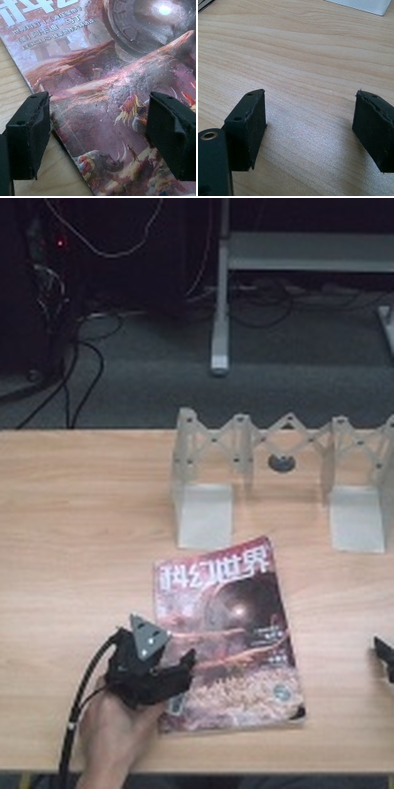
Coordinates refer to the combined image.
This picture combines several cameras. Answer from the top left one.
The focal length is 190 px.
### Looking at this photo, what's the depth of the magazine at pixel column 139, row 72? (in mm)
I'd estimate 121 mm.

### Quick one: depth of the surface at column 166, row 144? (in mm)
The depth is 83 mm.

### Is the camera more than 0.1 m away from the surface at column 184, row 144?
no

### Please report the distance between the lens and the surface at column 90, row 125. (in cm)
Roughly 9.8 cm from the viewpoint.

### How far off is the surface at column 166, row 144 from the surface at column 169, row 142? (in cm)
Estimated: 0.3 cm.

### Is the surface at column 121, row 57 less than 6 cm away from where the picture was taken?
no

